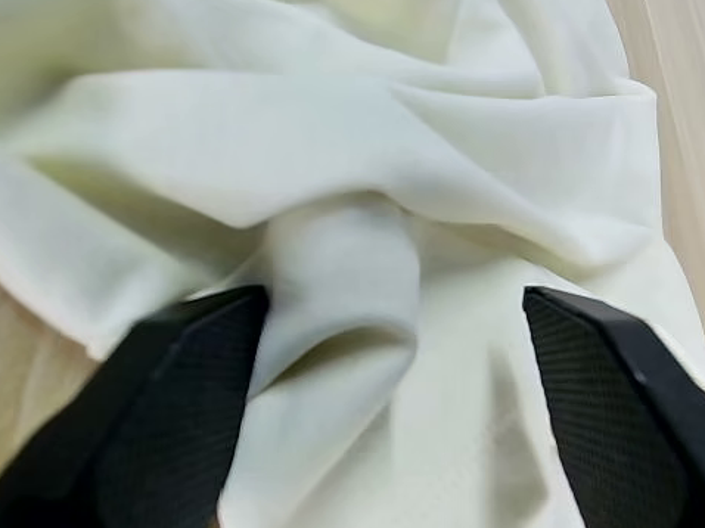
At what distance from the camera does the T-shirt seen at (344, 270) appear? 0.086 metres
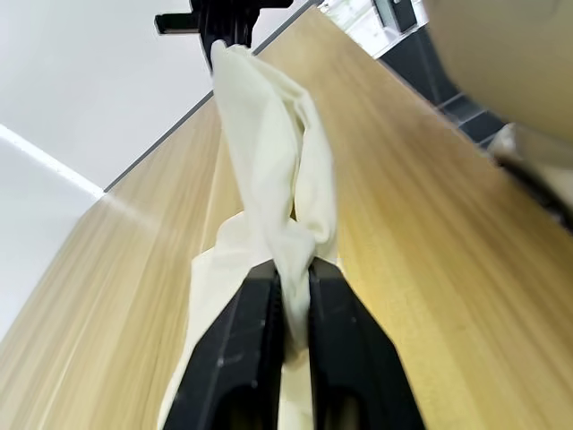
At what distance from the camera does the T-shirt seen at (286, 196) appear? 0.095 metres
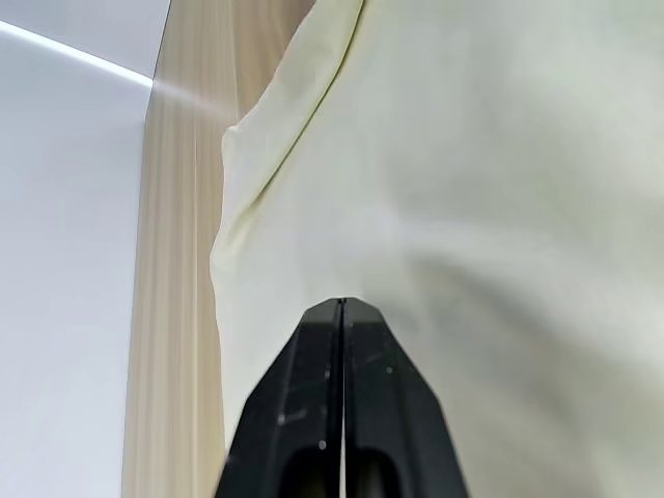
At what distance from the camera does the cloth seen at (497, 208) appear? 0.089 metres
